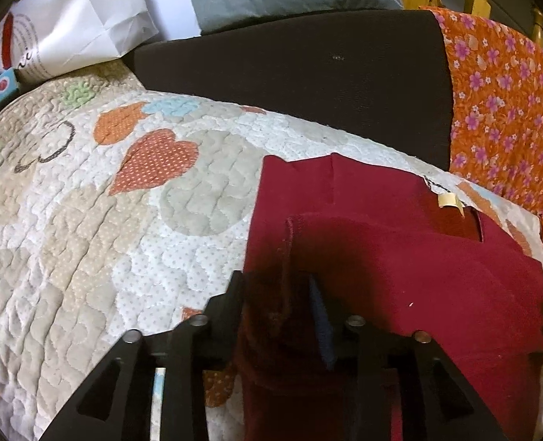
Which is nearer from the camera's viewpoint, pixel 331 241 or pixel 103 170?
pixel 331 241

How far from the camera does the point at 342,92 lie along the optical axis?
295 millimetres

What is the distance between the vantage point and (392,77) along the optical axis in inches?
10.03

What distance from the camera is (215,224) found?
0.534 feet

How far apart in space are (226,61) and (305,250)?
0.342m

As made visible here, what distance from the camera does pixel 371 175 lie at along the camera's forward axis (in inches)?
7.70

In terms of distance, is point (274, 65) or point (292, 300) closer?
point (292, 300)

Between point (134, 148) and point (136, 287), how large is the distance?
154 millimetres

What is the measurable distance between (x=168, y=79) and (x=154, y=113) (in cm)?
14.8

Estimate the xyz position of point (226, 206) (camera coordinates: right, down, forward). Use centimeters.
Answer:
(-3.5, -1.1, 17.3)

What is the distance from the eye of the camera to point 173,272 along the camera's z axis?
0.136m

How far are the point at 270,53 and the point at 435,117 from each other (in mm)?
284

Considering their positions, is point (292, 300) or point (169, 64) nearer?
point (292, 300)

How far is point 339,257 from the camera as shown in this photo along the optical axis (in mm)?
119

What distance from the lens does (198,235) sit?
0.155 m

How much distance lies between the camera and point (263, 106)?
1.104 feet

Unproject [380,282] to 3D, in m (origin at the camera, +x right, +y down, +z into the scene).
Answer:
(0.065, 0.036, 0.120)
